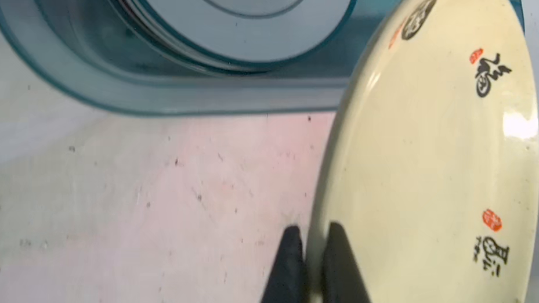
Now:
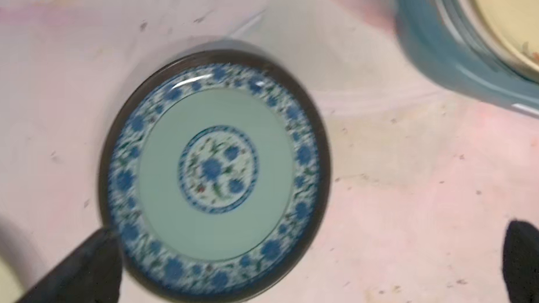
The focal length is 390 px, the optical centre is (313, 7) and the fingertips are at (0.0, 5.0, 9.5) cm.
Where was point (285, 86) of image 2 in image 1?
out of view
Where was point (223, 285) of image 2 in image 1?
out of view
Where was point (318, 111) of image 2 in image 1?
out of view
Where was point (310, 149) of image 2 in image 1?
out of view
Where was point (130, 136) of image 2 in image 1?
out of view
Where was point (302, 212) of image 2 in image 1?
out of view
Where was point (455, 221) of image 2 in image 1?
[169, 245]
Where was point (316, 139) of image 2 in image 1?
out of view
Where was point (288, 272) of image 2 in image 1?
out of view
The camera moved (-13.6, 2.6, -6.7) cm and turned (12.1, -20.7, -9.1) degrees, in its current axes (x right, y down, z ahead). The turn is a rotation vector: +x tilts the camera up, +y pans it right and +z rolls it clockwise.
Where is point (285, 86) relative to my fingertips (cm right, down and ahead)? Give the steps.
Match in image 1: out of view, so can't triangulate
Depth ≈ 30.0 cm
Right of the camera ≈ -2.1 cm
Down from the camera ≈ 5.6 cm
Offset = (right, down, depth) − fingertips = (-2.1, 5.6, 30.0) − (0.0, 5.0, 9.5) = (-2.1, 0.6, 20.5) cm
Would the fingertips close on that exact spot? no
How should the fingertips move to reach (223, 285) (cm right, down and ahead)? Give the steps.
Match in image 1: out of view, so can't triangulate
Depth ≈ 24.3 cm
Right of the camera ≈ -5.6 cm
Down from the camera ≈ 16.2 cm
Offset = (right, down, depth) − fingertips = (-5.6, 16.2, 24.3) − (0.0, 5.0, 9.5) = (-5.6, 11.2, 14.8) cm
Would the fingertips close on that exact spot? no
